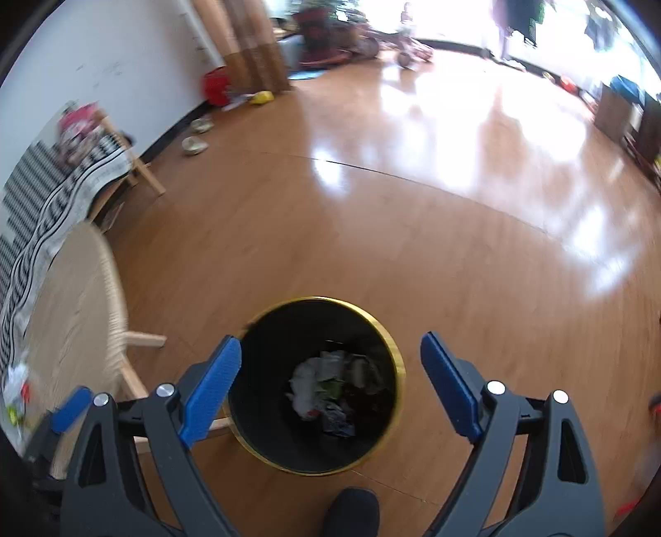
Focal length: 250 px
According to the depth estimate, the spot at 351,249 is 686 millimetres from the camera.
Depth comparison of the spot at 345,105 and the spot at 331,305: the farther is the spot at 345,105.
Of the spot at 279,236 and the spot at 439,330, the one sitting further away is the spot at 279,236.
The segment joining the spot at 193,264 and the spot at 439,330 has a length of 790 millimetres.
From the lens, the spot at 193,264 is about 793 millimetres away.
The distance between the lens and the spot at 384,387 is 447 millimetres.
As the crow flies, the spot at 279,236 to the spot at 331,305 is 477 millimetres.
